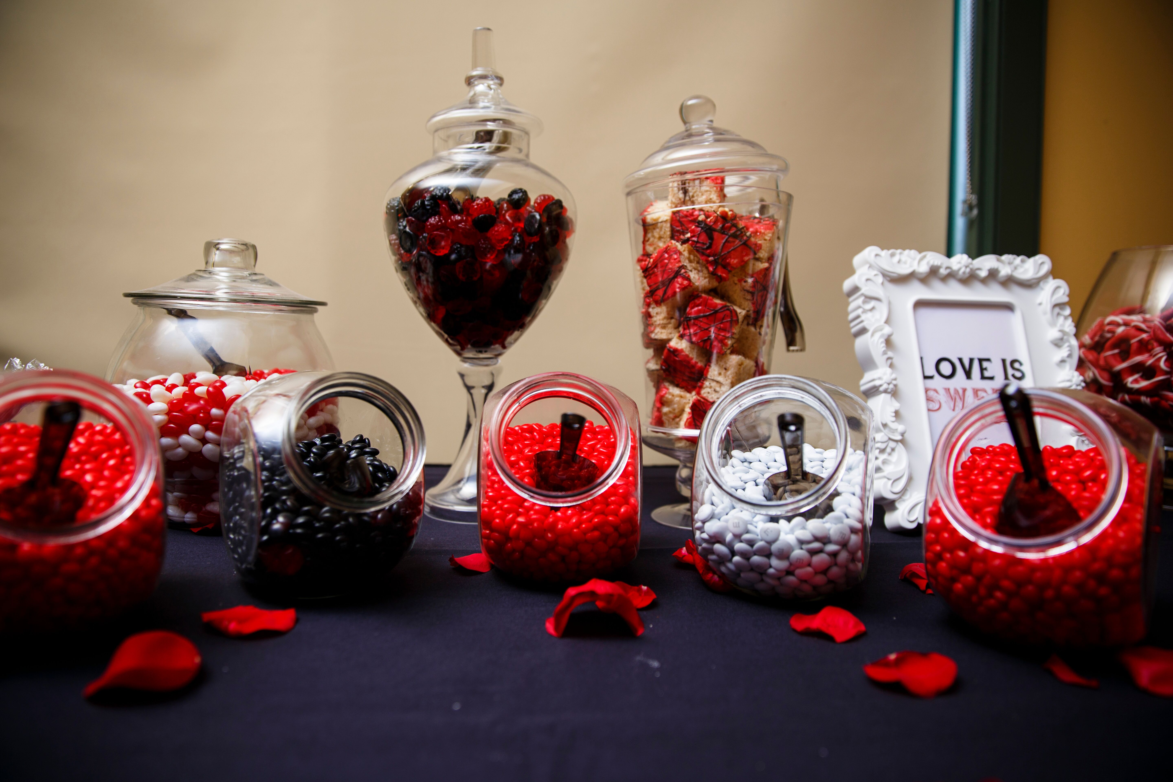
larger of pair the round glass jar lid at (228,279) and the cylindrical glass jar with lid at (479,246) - The cylindrical glass jar with lid.
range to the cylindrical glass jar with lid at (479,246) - 64.8 centimeters.
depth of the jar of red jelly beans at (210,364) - 65.2 centimeters.
